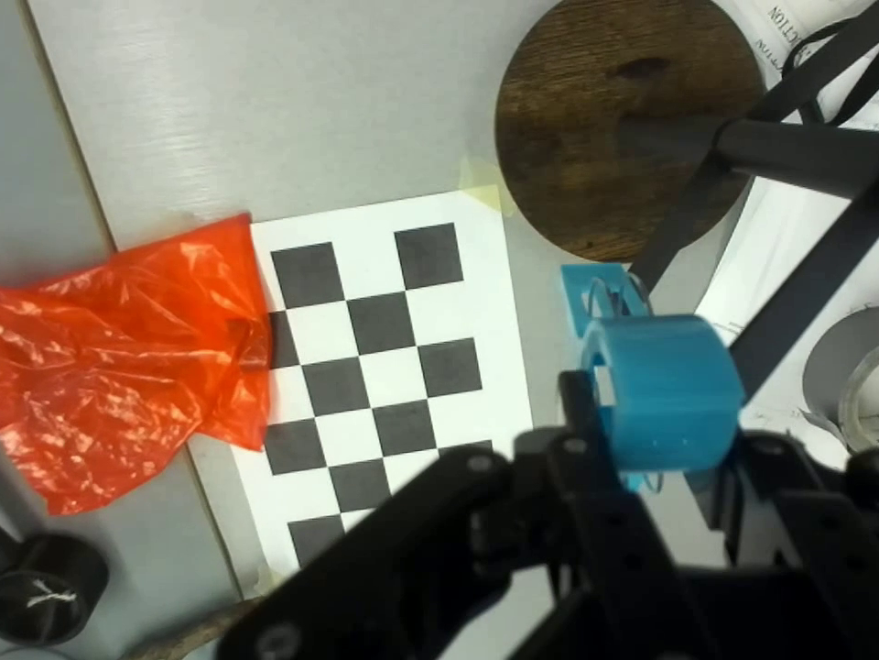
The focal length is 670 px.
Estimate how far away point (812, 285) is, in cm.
14.7
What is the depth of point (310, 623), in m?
0.085
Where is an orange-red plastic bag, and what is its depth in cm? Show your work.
Location: (105, 360)
Endpoints: (81, 272), (137, 486)
Span in the image = √((137 - 81)² + (486 - 272)²) = 221 px
Physical span ≈ 14.7 cm
Distance = focal length × physical span / span in the image = 670 × 14.7 / 221 = 44.6 cm
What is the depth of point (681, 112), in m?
0.410
